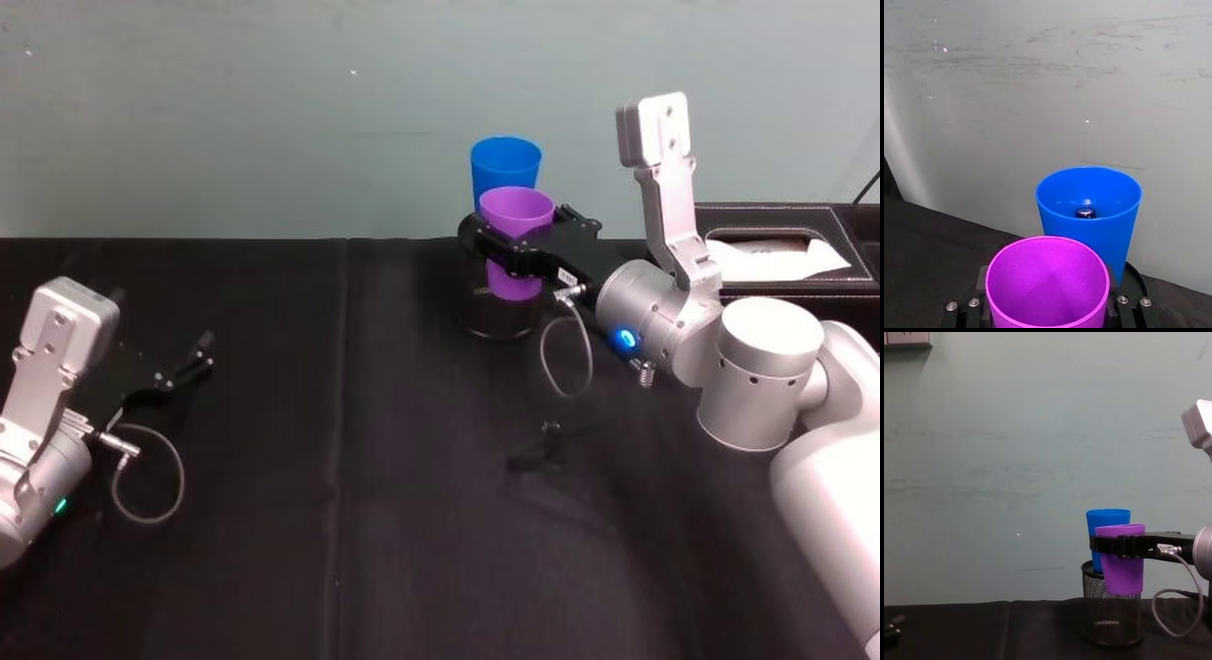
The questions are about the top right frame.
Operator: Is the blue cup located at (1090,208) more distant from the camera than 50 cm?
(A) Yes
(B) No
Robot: B
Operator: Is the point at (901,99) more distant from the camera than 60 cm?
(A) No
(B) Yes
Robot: B
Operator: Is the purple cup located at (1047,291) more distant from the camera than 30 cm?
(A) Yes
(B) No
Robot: B
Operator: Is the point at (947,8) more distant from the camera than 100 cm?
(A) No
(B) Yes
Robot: A
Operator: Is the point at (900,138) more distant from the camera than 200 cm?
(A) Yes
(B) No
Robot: B
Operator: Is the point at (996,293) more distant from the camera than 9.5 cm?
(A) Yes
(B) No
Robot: A
